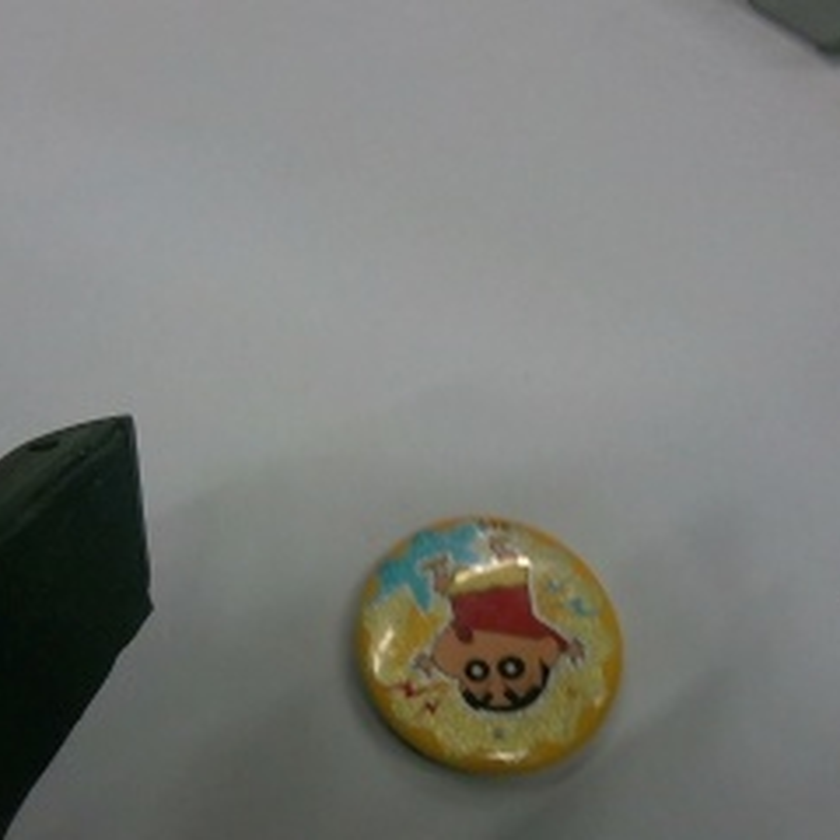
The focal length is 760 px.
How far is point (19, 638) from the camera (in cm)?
6.8
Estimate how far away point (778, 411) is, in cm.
16.9
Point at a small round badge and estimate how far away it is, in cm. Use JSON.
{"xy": [488, 631], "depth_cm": 13.0}
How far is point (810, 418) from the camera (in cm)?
16.8
